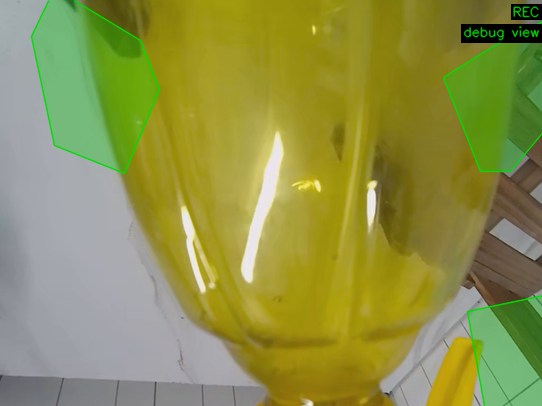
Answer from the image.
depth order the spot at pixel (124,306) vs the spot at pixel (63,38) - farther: the spot at pixel (124,306)
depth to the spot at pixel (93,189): 391 mm
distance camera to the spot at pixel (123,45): 64 mm
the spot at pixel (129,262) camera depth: 443 mm
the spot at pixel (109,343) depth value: 512 mm
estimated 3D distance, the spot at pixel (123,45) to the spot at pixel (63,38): 305 mm
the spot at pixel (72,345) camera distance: 506 mm
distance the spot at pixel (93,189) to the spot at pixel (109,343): 226 mm
